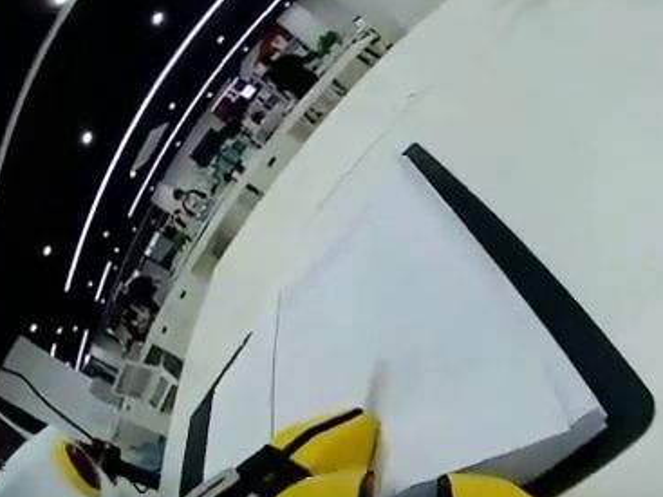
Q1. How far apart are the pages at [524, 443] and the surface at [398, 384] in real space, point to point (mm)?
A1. Close to 74 mm.

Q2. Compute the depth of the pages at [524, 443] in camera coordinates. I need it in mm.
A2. I'd say 95 mm.

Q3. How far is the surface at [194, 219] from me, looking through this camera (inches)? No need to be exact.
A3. 224 in, roughly.

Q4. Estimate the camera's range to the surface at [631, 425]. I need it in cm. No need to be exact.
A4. It's roughly 8 cm from the lens.

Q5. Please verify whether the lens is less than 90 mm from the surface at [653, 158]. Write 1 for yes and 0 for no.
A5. 0

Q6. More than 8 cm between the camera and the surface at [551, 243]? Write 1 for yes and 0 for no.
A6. 1

